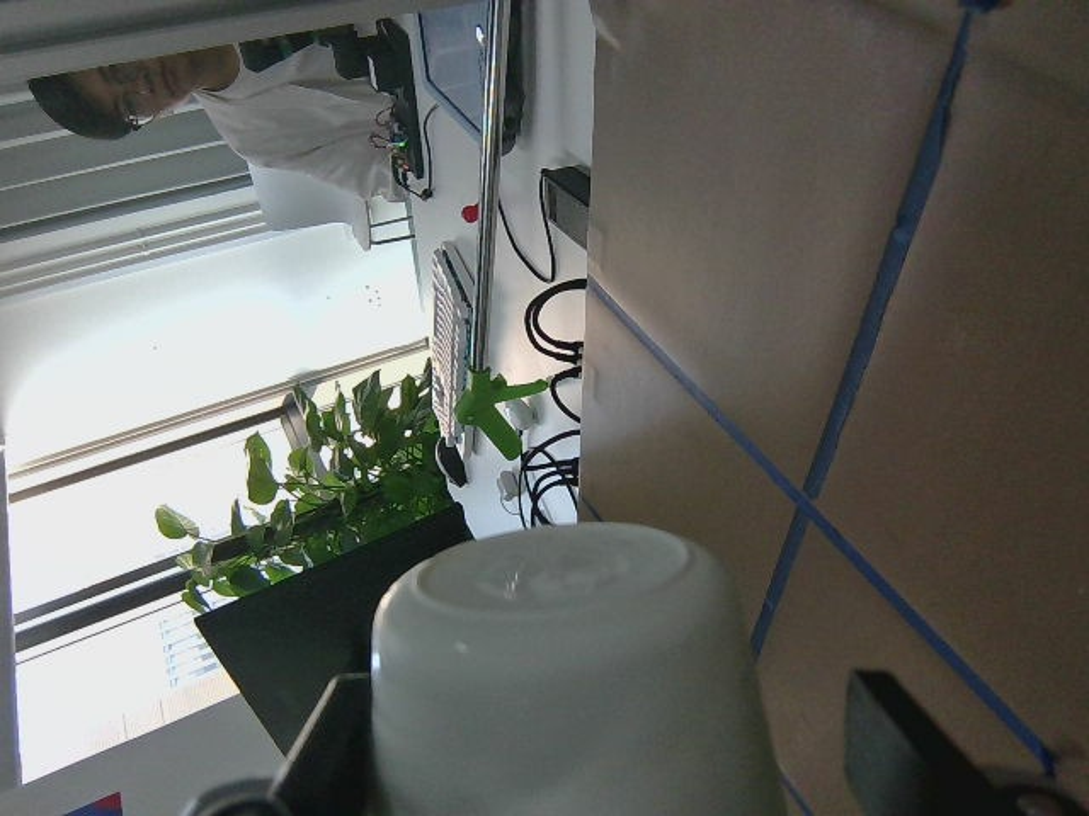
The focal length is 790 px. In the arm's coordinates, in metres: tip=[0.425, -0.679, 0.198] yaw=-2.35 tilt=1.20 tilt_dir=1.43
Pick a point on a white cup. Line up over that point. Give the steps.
White cup: at (562, 670)
Where the gripper would land: right of the image
Gap right in the image ≈ 0.016 m (measured in the arm's xy plane; from this camera angle, the point appears left of the landing spot)
Gap up in the image ≈ 0.045 m
Image right, in the arm's axes = (cos(yaw), sin(yaw)) = (cos(-2.35), sin(-2.35)) = (-0.703, -0.711)
Image up, in the arm's axes = (-sin(yaw), cos(yaw)) = (0.711, -0.703)
Move = gap right · image right + gap up · image up = 0.016 · (-0.703, -0.711) + 0.045 · (0.711, -0.703) = (0.021, -0.043) m
New position = tip + move = (0.425, -0.679) + (0.021, -0.043) = (0.446, -0.722) m
Distance to move = √(0.021² + (-0.043)²) = 0.048 m
Lined up before moving (within 0.02 m)? 0.048 ≥ 0.02, so no
